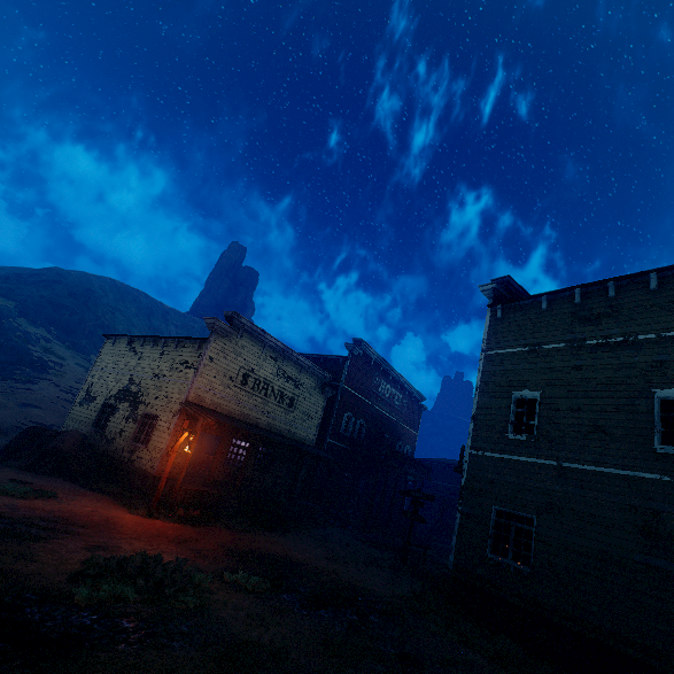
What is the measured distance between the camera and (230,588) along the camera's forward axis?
26.7 ft

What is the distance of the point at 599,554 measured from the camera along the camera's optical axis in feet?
30.6

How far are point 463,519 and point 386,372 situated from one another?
65.1ft

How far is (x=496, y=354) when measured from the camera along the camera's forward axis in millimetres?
14347

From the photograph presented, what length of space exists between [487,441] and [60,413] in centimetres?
3049

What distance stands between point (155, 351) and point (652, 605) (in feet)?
68.2

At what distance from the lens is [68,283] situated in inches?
2220

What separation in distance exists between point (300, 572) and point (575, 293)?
1295 centimetres

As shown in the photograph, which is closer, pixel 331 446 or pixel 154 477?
pixel 154 477

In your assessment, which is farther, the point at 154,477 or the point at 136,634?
the point at 154,477

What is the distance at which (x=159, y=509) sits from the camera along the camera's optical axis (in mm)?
13402

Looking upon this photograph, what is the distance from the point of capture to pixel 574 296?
42.3 ft

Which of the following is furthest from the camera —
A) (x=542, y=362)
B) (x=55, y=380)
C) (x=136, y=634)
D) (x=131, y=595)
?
(x=55, y=380)

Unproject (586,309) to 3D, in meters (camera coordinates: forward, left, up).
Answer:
(12.38, -8.49, 0.92)

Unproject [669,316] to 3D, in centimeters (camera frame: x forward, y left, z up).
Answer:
(1044, -961, 58)

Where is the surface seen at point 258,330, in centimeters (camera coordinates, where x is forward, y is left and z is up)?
(1927, 405, 32)

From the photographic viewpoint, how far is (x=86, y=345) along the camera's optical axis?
4844cm

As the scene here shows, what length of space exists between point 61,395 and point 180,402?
73.5ft

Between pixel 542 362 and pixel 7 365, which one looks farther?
pixel 7 365

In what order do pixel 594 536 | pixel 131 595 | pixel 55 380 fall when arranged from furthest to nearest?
1. pixel 55 380
2. pixel 594 536
3. pixel 131 595

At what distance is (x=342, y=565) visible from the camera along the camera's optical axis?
1307cm

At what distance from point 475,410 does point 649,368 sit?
18.0 feet

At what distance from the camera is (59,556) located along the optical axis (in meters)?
7.39
